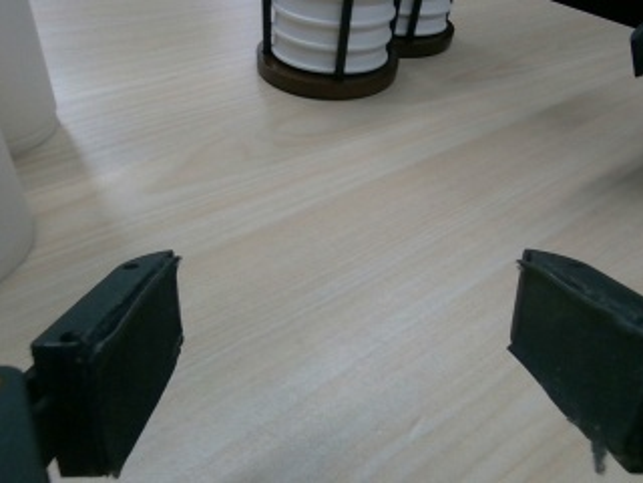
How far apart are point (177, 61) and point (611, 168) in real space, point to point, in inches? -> 12.1 in
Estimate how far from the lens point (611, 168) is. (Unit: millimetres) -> 266 mm
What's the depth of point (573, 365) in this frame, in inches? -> 3.1 in
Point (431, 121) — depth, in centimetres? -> 29.1 cm
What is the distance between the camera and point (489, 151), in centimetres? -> 27.0 cm
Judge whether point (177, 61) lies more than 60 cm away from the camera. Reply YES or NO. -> NO
